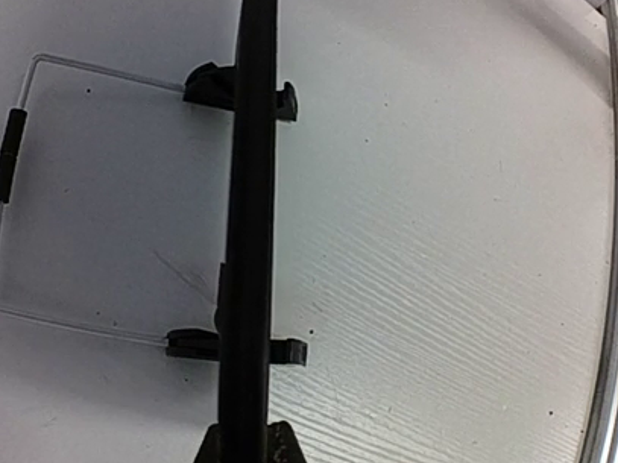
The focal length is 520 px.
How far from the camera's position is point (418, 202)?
356 mm

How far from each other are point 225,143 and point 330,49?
0.122 m

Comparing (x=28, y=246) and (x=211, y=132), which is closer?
(x=28, y=246)

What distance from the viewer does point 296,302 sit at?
0.298 meters

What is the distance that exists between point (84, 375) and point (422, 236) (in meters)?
0.230

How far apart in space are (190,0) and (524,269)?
1.052 ft

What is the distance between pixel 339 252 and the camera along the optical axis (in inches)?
12.58

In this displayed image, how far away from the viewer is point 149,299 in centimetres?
26.7

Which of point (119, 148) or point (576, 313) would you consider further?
point (576, 313)

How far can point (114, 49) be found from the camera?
1.004 ft

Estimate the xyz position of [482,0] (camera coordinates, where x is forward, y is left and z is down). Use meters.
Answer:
(0.481, -0.185, -0.233)

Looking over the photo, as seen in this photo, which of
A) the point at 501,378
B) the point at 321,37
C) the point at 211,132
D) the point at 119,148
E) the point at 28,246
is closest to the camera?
the point at 28,246

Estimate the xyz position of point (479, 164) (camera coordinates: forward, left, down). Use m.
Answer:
(0.392, -0.135, -0.050)

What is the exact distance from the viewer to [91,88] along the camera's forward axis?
0.292 meters

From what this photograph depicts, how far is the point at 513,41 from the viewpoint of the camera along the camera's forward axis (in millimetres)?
476

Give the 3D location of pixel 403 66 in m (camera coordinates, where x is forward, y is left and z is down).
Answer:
(0.397, -0.078, -0.131)

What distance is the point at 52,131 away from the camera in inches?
10.79

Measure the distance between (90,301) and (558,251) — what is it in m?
0.351

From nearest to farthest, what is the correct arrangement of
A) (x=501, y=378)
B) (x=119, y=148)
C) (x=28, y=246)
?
(x=28, y=246) → (x=119, y=148) → (x=501, y=378)

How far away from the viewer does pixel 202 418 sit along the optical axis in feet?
0.843

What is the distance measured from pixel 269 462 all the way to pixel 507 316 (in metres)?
0.315

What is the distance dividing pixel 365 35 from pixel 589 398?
34.5cm

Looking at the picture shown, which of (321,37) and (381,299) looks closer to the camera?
(381,299)
